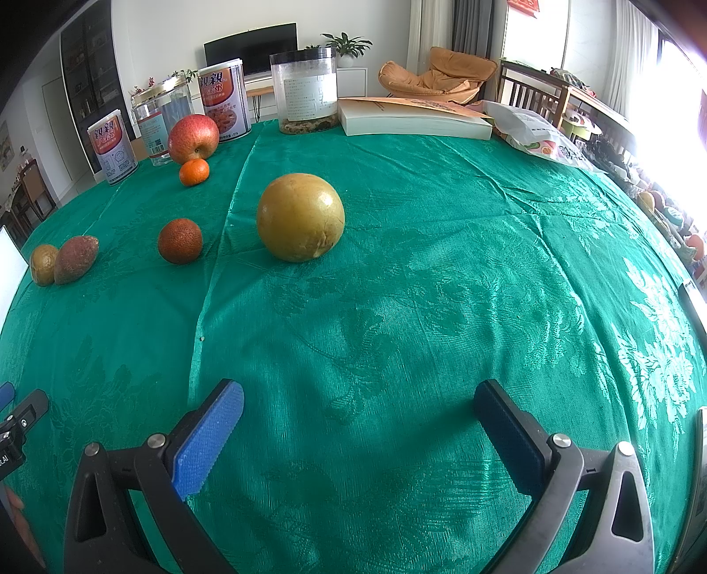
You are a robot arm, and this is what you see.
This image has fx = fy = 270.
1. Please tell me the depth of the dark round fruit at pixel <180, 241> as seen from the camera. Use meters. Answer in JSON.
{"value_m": 0.137}
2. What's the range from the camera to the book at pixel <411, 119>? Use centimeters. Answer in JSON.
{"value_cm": 27.1}
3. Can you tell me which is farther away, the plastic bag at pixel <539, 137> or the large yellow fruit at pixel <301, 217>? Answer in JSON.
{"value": "plastic bag"}
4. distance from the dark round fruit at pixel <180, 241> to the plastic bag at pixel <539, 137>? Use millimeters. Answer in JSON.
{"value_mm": 412}
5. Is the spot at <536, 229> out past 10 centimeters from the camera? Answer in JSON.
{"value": true}
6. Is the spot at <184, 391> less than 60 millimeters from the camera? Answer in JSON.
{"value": false}
